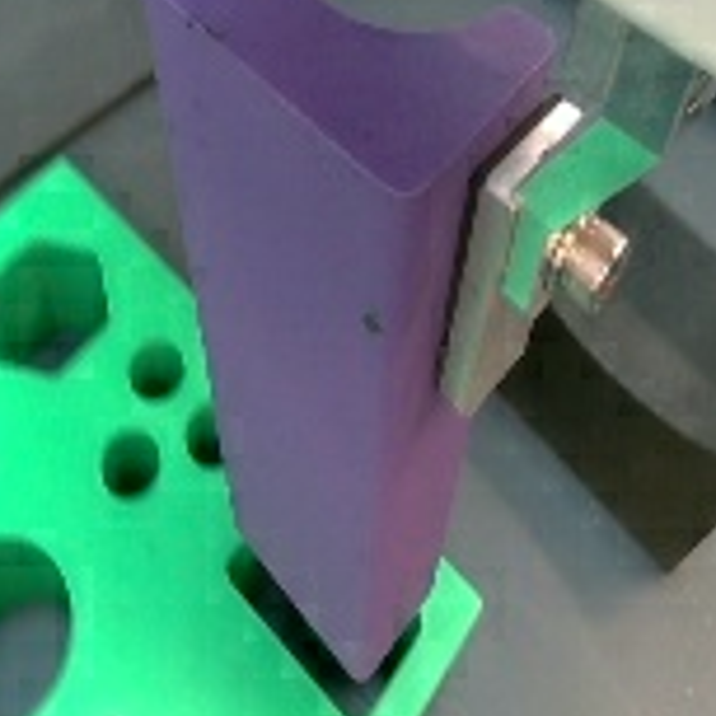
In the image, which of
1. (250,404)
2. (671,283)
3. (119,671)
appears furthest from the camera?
(671,283)

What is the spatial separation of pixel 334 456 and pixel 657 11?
98mm

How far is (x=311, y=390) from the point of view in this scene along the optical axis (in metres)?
0.147

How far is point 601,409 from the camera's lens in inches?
12.31

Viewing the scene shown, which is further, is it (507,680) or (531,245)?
(507,680)

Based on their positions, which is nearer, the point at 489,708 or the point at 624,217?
the point at 489,708

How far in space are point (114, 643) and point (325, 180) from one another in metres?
0.174

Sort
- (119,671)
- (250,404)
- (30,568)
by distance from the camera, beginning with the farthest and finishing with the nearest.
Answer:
(30,568) > (119,671) > (250,404)

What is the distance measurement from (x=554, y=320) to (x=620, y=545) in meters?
0.084

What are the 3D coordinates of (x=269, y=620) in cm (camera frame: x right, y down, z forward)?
(-3.6, 7.9, 29.1)

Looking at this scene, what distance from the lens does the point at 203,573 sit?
0.819 ft

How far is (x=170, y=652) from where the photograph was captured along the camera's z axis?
0.237 m

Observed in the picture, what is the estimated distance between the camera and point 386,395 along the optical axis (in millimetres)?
129

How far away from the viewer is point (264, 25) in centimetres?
11.4

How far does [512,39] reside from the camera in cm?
11.3

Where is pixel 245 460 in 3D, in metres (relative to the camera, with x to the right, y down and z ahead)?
(-0.030, 0.021, 0.196)

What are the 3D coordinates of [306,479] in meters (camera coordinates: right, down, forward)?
(-0.012, 0.022, 0.173)

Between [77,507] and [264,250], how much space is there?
156 mm

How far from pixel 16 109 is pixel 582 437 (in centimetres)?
30.2

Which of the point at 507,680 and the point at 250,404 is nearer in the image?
the point at 250,404

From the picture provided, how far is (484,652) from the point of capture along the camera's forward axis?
30.3 cm

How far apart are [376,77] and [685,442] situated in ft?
0.736

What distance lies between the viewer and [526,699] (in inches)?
11.69
